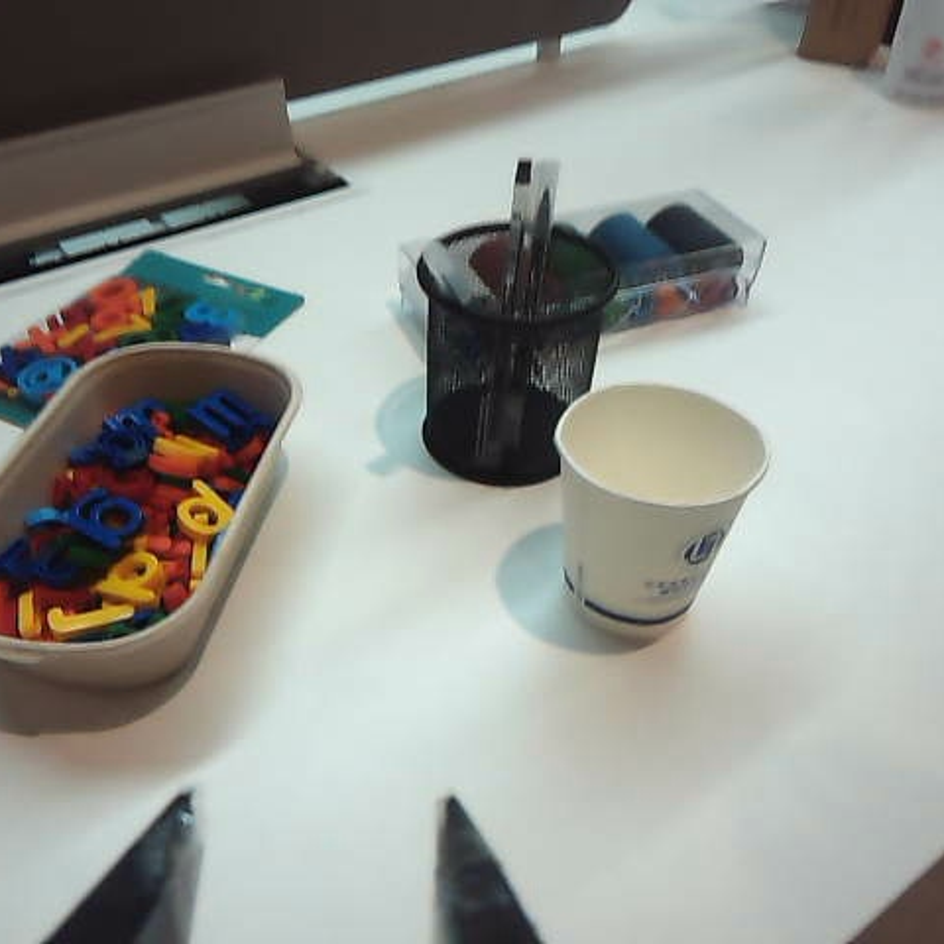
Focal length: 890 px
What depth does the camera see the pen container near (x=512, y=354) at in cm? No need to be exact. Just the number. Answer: 38
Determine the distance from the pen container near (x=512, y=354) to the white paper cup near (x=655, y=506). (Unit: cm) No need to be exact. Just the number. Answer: 11
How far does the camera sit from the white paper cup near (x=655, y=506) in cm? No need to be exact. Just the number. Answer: 30
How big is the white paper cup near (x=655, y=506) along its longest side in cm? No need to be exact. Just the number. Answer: 9
